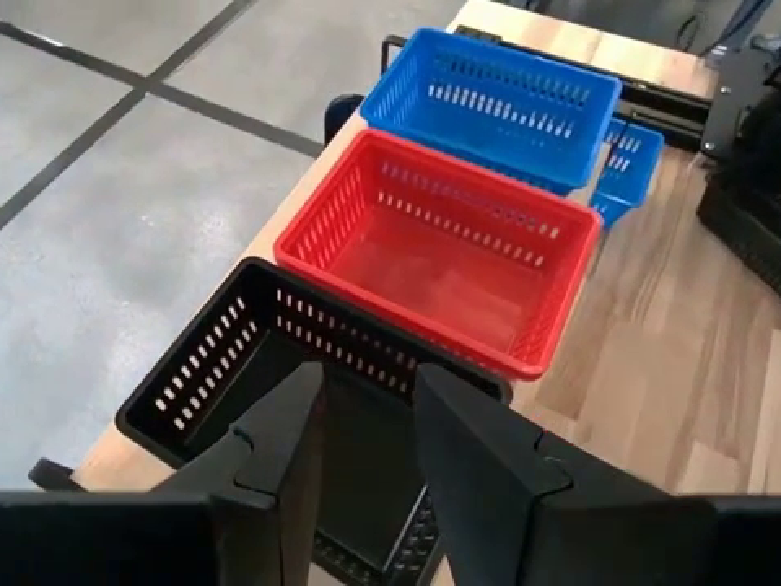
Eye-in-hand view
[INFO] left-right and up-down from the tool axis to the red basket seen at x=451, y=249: Right 7.6 centimetres; down 4.2 centimetres.
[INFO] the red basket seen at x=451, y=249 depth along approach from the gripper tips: 27.4 centimetres.
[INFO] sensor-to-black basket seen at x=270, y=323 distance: 32.8 centimetres.
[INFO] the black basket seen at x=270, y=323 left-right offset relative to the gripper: Left 4.8 centimetres.
